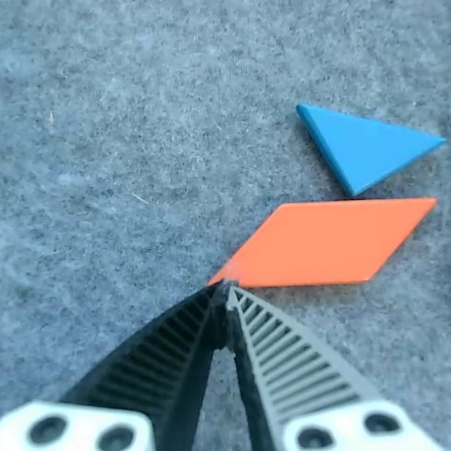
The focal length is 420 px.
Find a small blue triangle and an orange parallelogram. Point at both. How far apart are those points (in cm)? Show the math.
Small blue triangle: pixel (365, 150), depth ≈ 13.0 cm
Orange parallelogram: pixel (311, 243), depth ≈ 12.7 cm
Offset in the image plane ≈ 3.3 cm
Depth offset = 13.0 - 12.7 = 0.3 cm
Distance = √(offset in the image plane² + depth offset²) = √(3.3² + 0.3²) = 3.3 cm
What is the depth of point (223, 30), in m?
0.143
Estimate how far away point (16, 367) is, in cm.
13.2
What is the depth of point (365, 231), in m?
0.127
